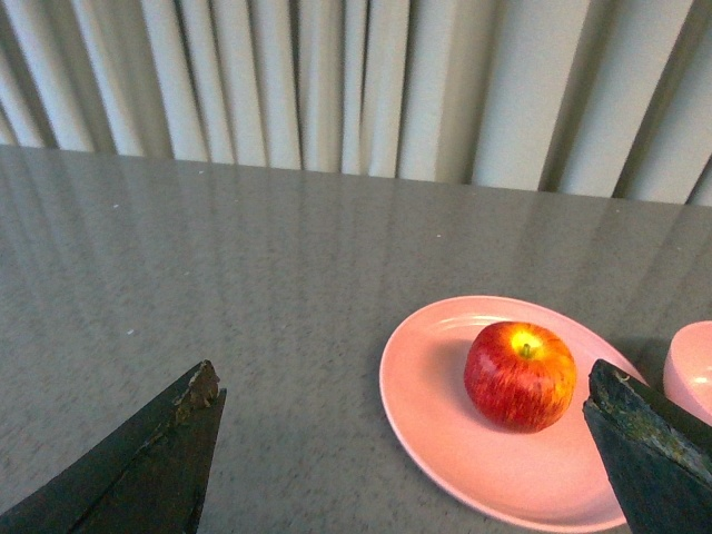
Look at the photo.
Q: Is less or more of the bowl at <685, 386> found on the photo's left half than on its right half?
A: less
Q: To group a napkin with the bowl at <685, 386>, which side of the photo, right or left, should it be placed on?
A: right
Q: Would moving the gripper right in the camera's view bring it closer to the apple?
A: yes
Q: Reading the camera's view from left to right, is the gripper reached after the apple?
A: no
